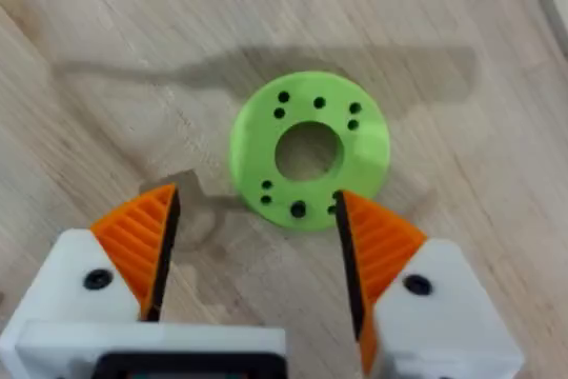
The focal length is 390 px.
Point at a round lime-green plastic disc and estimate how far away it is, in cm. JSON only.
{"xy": [350, 115], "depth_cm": 20.2}
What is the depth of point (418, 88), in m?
0.223
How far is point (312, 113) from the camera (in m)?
0.202
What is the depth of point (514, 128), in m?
0.228
